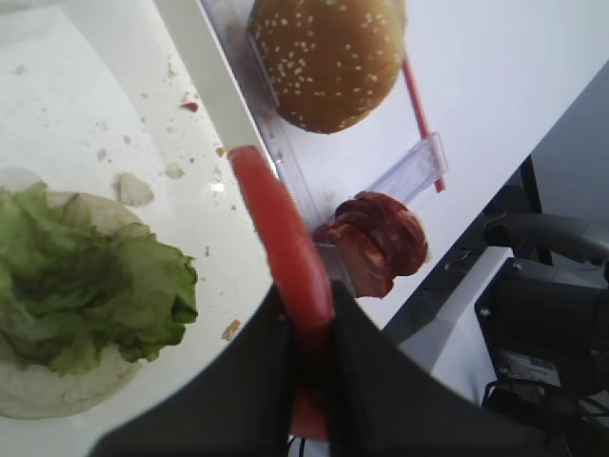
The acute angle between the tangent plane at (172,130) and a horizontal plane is 2 degrees.
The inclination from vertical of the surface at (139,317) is 73 degrees.
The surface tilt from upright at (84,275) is 52 degrees.
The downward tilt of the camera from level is 47 degrees.
